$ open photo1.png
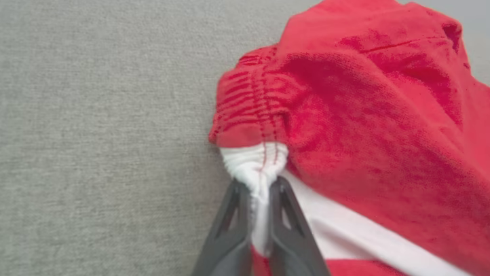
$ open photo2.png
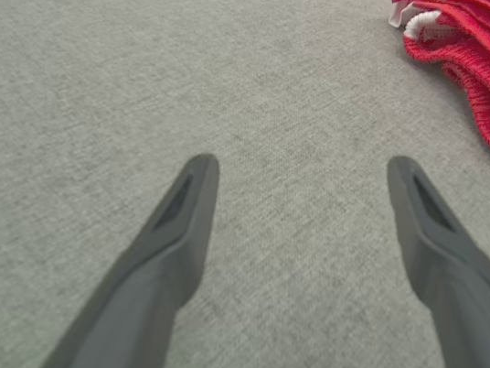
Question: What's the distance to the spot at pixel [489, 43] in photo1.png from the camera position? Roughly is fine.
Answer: 420mm

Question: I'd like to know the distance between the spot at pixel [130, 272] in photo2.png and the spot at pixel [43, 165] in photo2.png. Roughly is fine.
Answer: 85mm

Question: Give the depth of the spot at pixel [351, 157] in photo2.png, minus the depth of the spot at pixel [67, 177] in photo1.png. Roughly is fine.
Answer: 29mm

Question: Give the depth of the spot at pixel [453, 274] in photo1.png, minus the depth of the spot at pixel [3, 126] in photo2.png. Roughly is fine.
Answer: -36mm

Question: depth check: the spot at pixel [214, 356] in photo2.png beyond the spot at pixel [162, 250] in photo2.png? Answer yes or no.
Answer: yes

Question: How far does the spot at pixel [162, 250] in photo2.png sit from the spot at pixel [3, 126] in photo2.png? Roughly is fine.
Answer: 107mm

